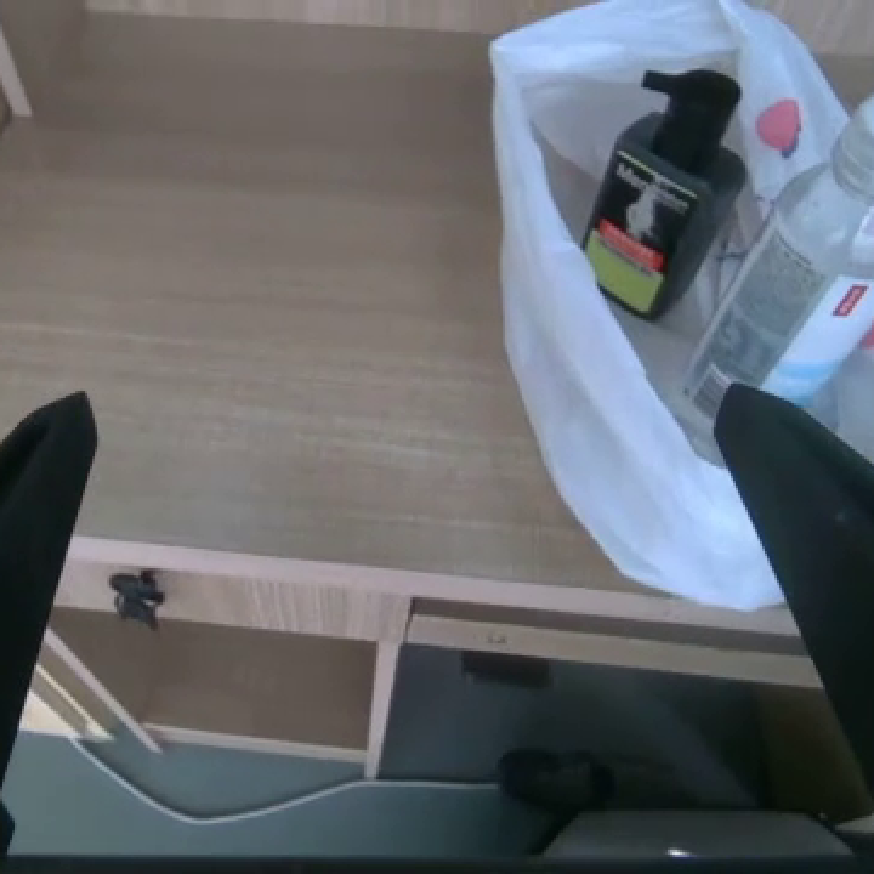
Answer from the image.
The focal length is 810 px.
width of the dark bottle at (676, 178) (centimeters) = 6.8
